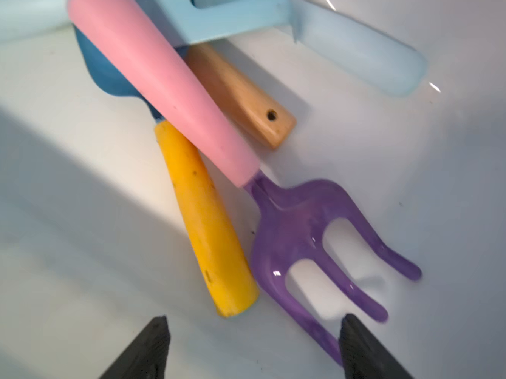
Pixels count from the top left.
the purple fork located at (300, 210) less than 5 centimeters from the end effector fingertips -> No
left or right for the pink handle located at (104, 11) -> Left
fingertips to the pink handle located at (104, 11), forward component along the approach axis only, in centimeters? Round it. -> 6 centimeters
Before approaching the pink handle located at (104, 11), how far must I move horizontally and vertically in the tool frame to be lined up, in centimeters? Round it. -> 6 centimeters to the left and 10 centimeters up
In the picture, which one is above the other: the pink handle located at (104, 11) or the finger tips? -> The pink handle located at (104, 11)
